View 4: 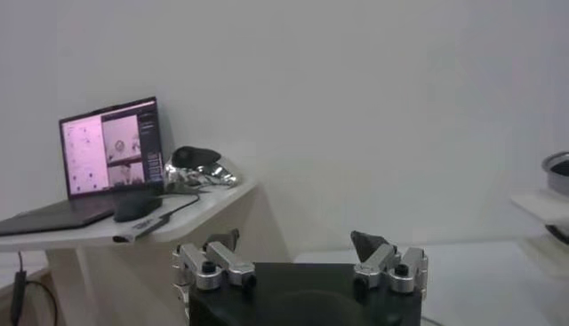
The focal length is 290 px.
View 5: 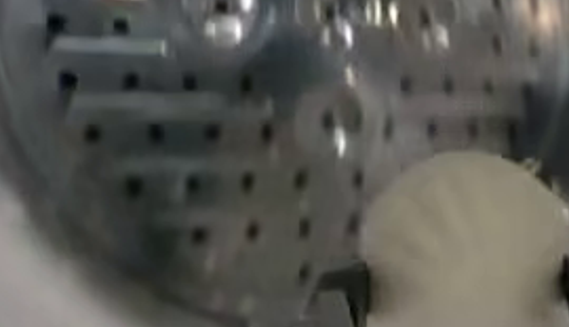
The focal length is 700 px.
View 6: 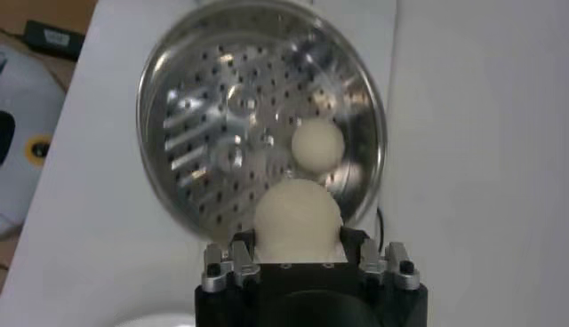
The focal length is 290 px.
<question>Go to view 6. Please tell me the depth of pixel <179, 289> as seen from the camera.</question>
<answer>approx. 46 cm</answer>
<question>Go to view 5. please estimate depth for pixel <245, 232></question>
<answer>approx. 34 cm</answer>
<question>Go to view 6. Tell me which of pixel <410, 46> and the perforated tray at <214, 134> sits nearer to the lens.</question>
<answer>the perforated tray at <214, 134></answer>
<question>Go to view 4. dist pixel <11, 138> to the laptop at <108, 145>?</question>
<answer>approx. 41 cm</answer>
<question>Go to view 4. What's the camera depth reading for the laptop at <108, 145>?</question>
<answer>approx. 79 cm</answer>
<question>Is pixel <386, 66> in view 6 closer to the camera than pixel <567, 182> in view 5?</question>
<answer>no</answer>
